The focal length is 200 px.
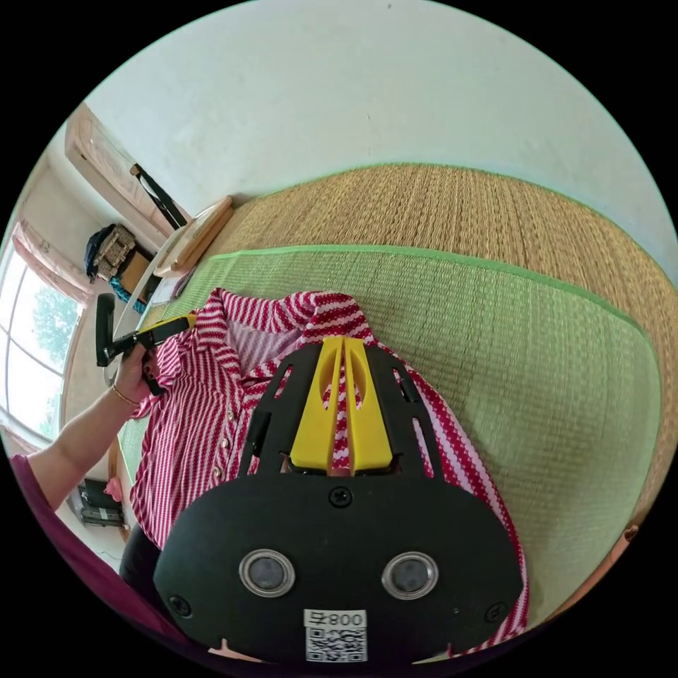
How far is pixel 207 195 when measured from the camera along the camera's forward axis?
0.602 m

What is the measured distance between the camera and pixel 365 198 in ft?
1.084

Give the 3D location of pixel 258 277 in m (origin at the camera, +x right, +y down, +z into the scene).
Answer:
(-0.163, -0.130, 0.359)

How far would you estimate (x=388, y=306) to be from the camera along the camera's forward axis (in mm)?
234

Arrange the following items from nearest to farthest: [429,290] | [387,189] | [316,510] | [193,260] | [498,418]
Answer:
[316,510] < [498,418] < [429,290] < [387,189] < [193,260]

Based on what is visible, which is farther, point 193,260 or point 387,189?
point 193,260

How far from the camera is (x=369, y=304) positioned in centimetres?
24.5

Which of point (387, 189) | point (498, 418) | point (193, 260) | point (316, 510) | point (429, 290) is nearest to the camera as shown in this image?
point (316, 510)

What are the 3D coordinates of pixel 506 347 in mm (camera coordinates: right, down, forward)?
(171, 4, 167)

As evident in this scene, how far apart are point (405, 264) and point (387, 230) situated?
0.266 ft

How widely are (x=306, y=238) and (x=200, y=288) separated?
0.342 metres

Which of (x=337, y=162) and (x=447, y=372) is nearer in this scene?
(x=447, y=372)

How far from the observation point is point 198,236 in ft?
1.676

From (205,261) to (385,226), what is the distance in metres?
0.559

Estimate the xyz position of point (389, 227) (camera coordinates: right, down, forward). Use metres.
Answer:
(0.076, -0.183, 0.281)

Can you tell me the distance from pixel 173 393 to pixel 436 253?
1.785ft

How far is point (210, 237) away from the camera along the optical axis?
55.8 centimetres

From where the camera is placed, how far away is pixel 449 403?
0.172 metres

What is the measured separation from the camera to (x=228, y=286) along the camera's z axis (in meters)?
0.392

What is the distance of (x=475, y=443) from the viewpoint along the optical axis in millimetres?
149

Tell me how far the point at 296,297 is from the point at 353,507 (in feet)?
0.743

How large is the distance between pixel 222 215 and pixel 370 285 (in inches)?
27.28
